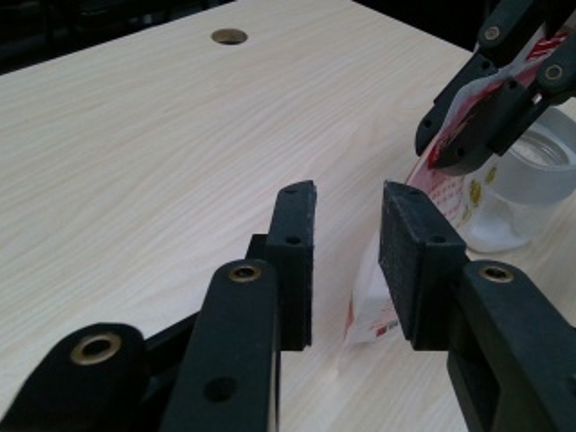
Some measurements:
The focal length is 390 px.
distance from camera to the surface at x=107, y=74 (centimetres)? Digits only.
46.5

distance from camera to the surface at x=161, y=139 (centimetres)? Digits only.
39.6

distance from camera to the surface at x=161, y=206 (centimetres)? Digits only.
34.0

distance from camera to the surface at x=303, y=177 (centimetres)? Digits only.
37.1

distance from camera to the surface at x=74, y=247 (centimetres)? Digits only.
31.1

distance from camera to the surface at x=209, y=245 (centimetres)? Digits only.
31.6

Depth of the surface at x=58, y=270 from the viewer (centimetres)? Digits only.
29.7

